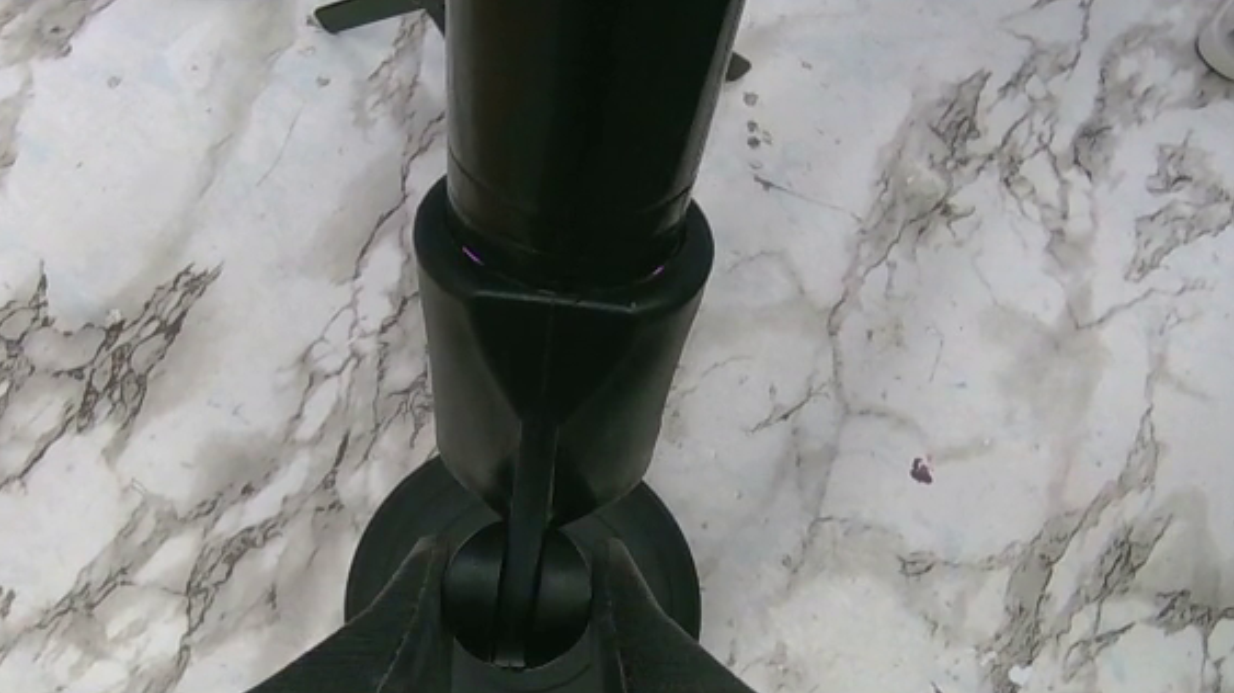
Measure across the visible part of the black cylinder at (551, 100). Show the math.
Physical size ≈ 3.1 cm
Endpoints: (450, 100), (715, 100)
Size in pixels = 715 − 450 = 265 px
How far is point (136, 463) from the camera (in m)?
0.28
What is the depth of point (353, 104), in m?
0.31
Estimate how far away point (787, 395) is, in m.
0.31
